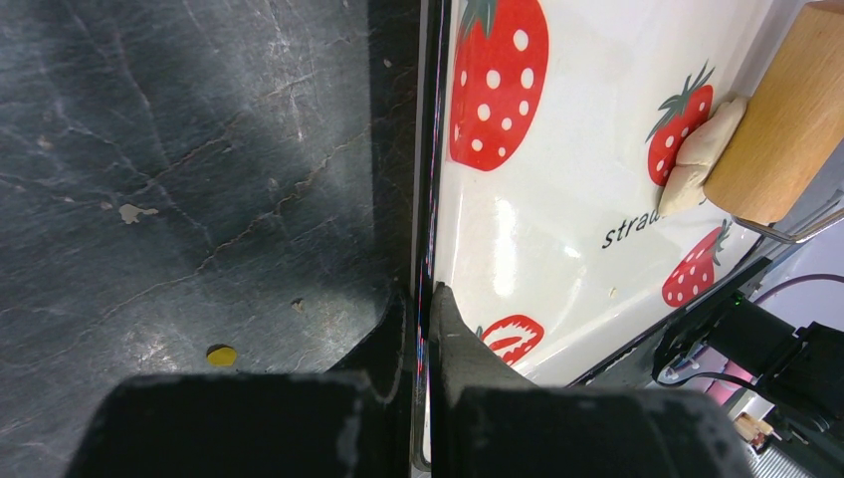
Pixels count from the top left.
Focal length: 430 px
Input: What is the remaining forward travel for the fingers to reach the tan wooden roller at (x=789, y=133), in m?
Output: 0.081 m from the fingertips.
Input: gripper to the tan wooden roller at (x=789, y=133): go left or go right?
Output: Right, no doubt.
